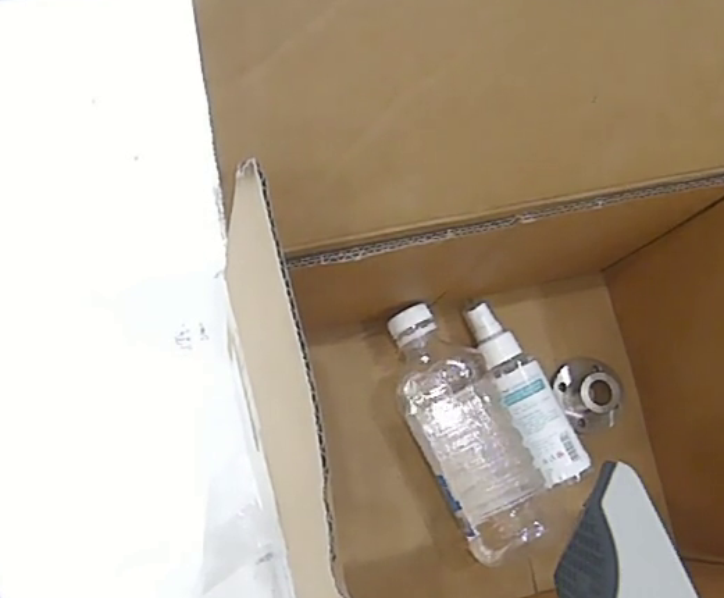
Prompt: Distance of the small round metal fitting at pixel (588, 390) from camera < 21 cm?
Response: no

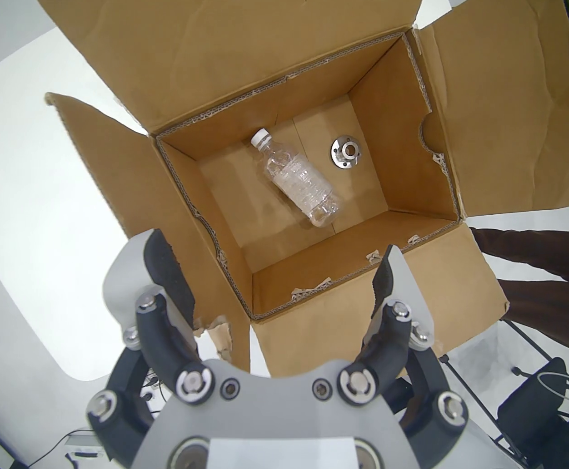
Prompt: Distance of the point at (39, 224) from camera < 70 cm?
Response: yes

